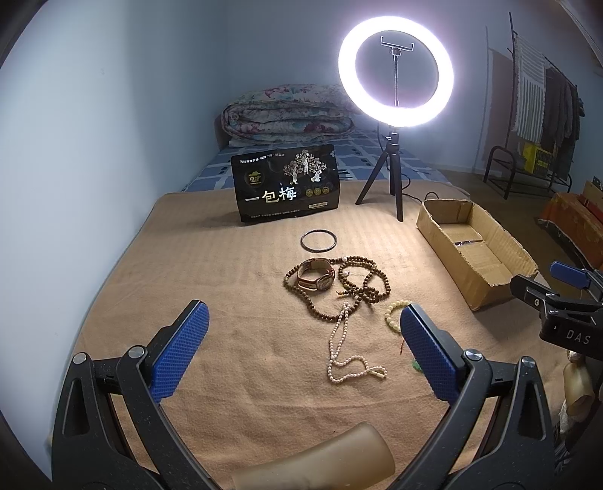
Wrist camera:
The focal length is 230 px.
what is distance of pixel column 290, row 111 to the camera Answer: Around 1088 mm.
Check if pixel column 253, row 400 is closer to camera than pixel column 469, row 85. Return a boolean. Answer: True
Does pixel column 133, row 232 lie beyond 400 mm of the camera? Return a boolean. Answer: True
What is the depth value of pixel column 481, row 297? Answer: Around 263 mm.
